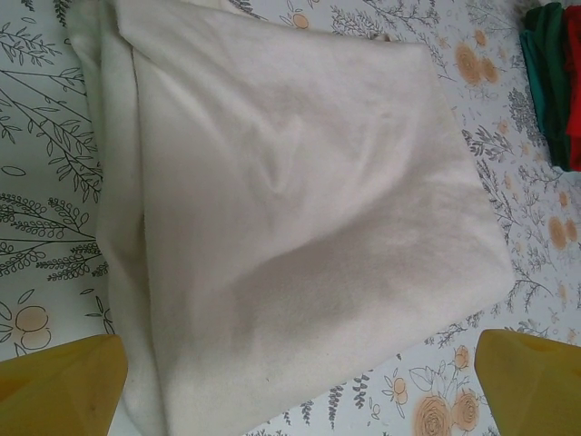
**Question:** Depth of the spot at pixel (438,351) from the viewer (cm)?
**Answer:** 26.3

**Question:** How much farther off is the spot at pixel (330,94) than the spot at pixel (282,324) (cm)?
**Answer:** 6.3

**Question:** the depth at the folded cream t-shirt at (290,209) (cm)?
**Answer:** 19.4

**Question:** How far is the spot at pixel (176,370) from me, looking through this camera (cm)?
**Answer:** 13.1

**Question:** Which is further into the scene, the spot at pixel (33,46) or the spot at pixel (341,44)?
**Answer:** spot at pixel (341,44)

